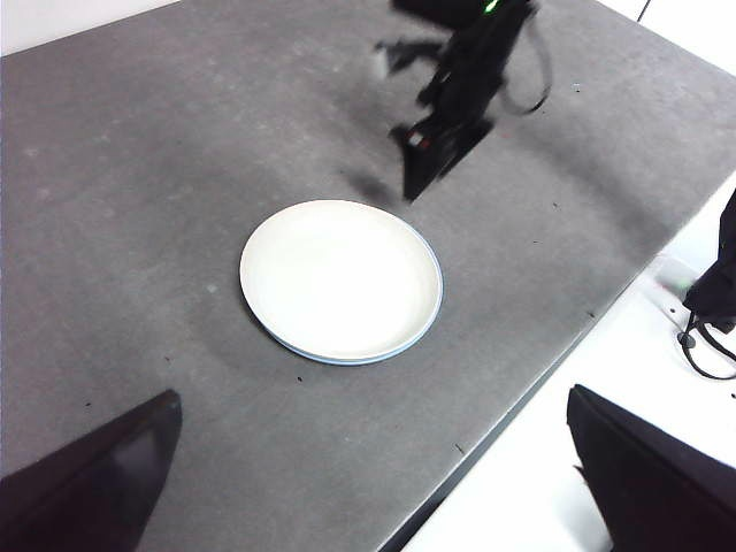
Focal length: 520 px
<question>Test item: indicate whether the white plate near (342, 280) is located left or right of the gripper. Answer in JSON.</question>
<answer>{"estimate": "left"}</answer>
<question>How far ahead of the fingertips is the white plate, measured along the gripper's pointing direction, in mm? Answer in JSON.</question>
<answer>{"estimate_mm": 417}</answer>
